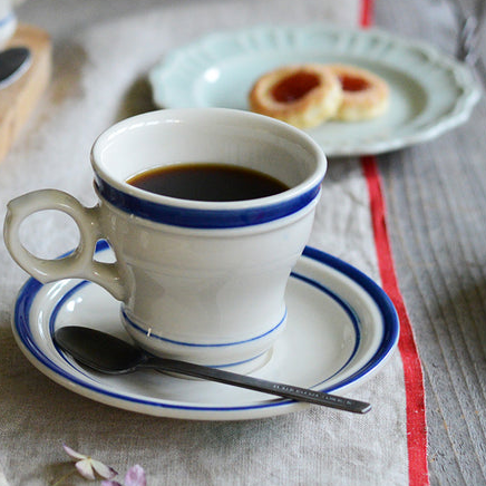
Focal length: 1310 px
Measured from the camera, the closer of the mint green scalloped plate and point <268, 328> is point <268, 328>.
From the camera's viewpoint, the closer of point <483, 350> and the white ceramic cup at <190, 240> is the white ceramic cup at <190, 240>.
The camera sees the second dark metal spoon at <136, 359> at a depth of 465 mm.
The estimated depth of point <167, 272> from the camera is 448 mm.
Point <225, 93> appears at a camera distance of 752 mm.
